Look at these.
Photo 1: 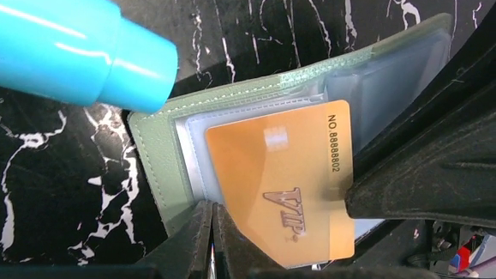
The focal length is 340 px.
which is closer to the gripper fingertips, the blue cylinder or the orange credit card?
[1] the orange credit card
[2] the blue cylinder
1

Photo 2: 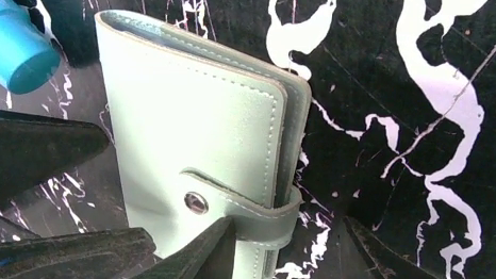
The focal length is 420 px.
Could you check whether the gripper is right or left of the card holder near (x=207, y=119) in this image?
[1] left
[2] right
2

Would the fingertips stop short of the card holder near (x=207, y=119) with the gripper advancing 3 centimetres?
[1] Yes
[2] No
2

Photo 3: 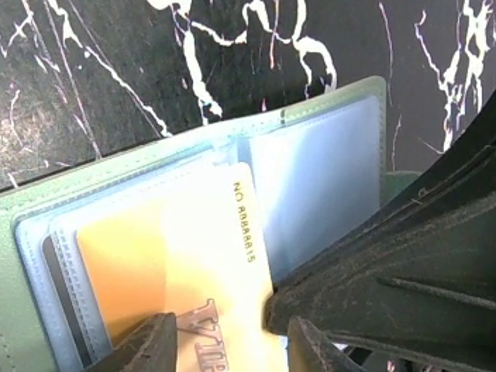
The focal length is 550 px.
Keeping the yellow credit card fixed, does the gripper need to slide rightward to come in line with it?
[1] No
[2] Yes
1

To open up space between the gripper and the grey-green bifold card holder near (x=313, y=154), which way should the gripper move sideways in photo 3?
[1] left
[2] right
1

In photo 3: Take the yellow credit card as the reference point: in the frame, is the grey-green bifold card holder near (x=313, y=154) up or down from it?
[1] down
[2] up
2

